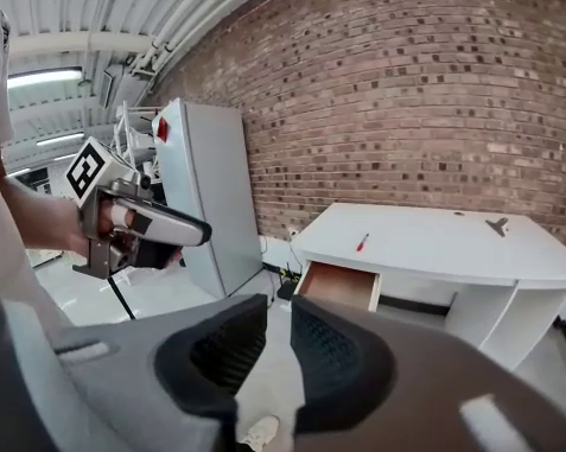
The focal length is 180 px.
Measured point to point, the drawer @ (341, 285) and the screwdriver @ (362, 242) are 235 mm apart.
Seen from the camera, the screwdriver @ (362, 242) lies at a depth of 663 mm.
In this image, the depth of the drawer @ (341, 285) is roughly 776 mm.
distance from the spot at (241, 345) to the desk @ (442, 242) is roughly 780 mm
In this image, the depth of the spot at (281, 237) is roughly 1622 mm.
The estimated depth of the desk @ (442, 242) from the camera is 558 mm.
